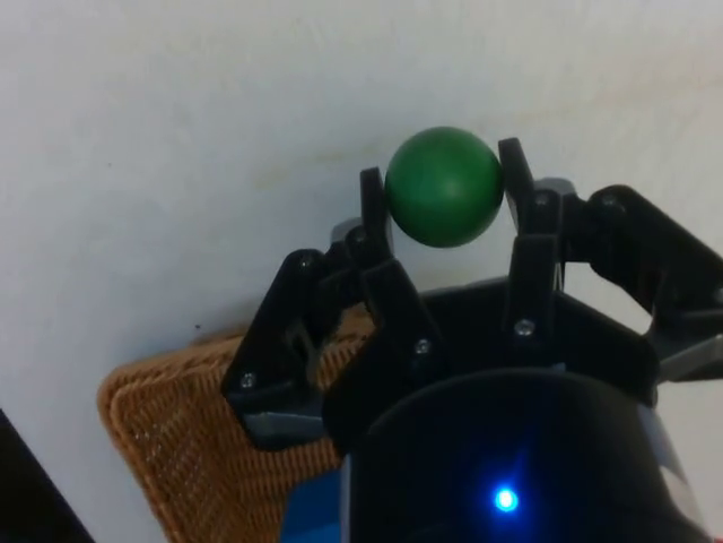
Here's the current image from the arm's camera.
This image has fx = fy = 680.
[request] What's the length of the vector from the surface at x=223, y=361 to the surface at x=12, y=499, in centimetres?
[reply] 145.1 cm.
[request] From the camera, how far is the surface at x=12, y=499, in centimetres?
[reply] 155.9 cm.
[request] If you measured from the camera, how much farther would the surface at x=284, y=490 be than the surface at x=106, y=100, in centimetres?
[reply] 10.9 cm.
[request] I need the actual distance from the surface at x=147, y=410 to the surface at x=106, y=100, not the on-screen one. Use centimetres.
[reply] 18.1 cm.
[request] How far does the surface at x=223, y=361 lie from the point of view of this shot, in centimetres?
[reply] 37.6 cm.
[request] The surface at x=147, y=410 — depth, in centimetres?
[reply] 41.9 cm.
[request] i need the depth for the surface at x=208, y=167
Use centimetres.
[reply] 38.8 cm.
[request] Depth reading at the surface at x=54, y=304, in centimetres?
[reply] 44.4 cm.
